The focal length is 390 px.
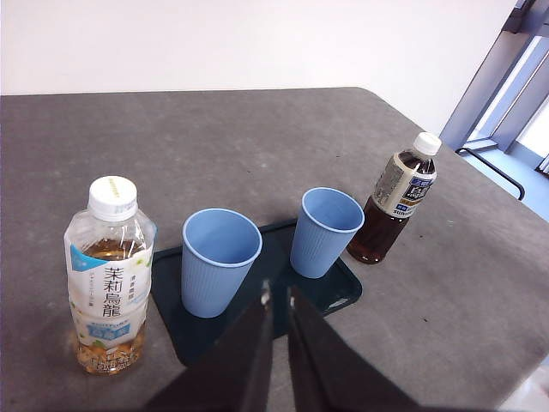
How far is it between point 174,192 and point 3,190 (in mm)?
219

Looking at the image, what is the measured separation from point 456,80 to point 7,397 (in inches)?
64.69

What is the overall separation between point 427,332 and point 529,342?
0.175 metres

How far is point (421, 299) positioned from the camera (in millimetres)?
582

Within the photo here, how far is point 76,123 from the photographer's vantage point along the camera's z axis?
0.662 metres

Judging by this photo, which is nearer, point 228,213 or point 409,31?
point 228,213

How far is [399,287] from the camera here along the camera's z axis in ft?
1.928

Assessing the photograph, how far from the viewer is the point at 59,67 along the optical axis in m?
0.684

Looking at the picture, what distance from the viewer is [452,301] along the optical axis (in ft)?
1.962

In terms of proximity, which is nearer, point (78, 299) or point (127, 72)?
point (78, 299)

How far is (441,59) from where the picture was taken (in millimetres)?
1369

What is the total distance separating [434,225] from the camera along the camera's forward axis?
74.2 cm

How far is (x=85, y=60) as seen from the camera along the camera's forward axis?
0.700 meters

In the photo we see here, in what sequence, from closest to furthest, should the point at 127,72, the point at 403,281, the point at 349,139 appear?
1. the point at 403,281
2. the point at 127,72
3. the point at 349,139

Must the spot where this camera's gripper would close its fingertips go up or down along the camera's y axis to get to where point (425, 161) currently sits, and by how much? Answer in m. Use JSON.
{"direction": "up", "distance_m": 0.084}

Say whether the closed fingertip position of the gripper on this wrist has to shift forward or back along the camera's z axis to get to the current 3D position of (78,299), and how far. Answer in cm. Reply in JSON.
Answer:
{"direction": "forward", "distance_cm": 17.3}

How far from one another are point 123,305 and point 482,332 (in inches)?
19.65

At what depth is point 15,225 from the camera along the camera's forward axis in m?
0.477

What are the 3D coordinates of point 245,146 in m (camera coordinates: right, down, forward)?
(-0.069, -0.118, 0.761)

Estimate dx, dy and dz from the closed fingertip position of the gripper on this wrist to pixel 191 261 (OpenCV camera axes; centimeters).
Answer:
(-9.0, 2.5, 26.6)

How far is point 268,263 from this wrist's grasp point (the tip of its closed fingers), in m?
0.425

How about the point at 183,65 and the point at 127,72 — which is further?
the point at 183,65

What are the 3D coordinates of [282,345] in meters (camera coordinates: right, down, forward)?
(0.002, 0.163, 0.458)

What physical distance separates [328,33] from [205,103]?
1.274 feet

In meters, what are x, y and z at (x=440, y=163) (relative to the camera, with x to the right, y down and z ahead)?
(0.390, -0.106, 0.955)

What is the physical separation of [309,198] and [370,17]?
2.449 ft

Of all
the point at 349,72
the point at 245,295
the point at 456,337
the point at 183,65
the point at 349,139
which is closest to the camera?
the point at 245,295
